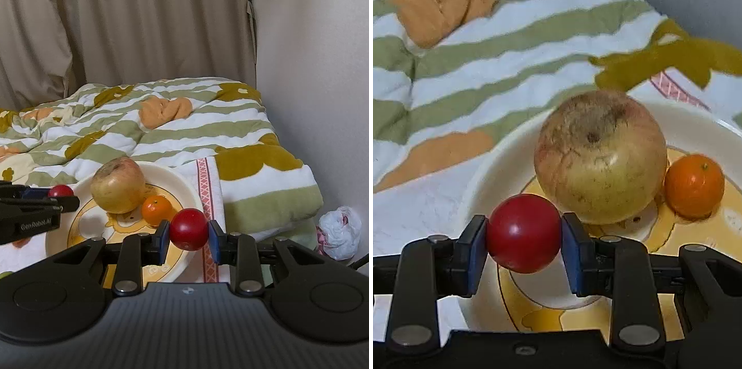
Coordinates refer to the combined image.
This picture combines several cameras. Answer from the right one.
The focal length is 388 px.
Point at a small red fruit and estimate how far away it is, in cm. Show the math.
Position in the image: (524, 233)
Endpoints: (523, 193), (523, 273)
Span in the image = 273 − 193 = 80 px
Physical span ≈ 3.1 cm
Distance from the camera = focal length × physical span / span in the image = 388 × 3.1 / 80 = 15.0 cm
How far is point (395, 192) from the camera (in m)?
0.276
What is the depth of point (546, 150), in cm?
19.7
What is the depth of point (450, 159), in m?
0.453
